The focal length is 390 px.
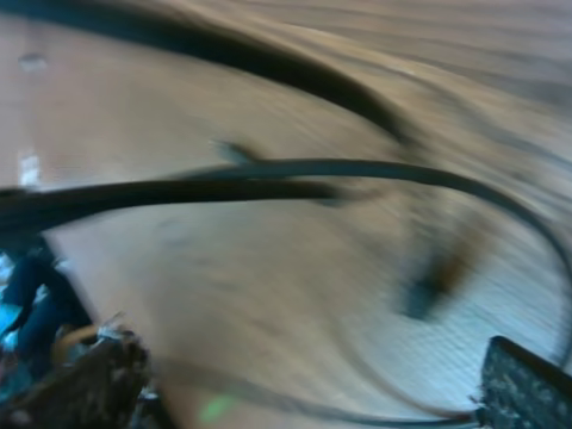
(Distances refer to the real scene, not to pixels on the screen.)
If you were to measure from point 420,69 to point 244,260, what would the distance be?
15.6cm

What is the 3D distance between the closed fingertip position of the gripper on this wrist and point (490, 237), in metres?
0.077

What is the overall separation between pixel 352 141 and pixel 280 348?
136 millimetres

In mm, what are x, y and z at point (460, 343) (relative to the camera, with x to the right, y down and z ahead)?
(68, 50, 145)

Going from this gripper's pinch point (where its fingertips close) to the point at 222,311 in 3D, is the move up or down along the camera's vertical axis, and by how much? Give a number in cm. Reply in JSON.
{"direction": "down", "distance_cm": 3.5}

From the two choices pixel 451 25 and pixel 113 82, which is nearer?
pixel 451 25

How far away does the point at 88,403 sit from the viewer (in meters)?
0.073

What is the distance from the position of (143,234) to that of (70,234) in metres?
0.266

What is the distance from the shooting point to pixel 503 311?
5.14 inches

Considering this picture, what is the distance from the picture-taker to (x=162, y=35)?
280 millimetres

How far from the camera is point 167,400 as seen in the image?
0.393m

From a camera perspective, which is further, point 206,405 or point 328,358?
point 206,405

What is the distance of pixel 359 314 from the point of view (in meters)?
0.183

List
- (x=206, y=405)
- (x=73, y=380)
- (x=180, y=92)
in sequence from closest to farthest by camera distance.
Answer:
(x=73, y=380) < (x=180, y=92) < (x=206, y=405)

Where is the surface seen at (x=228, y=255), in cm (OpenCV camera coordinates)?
(-3.8, 2.7, 26.2)

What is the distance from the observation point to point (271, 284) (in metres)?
0.231

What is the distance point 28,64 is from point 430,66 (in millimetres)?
642

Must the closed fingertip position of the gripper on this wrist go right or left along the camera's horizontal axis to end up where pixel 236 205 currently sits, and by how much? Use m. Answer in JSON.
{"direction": "left", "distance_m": 0.038}

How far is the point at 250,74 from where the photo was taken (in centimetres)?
21.4

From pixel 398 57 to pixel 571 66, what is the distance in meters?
0.059

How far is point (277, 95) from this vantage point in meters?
0.200

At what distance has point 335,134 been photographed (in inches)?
6.90

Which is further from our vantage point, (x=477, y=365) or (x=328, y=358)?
(x=328, y=358)

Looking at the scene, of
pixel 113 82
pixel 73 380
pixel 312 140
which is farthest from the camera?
pixel 113 82

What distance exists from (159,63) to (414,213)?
0.228 m

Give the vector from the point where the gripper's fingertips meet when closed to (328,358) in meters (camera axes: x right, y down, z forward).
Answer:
(0.015, 0.042, 0.110)

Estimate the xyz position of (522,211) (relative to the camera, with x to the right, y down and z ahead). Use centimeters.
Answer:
(7.8, -0.1, 12.0)
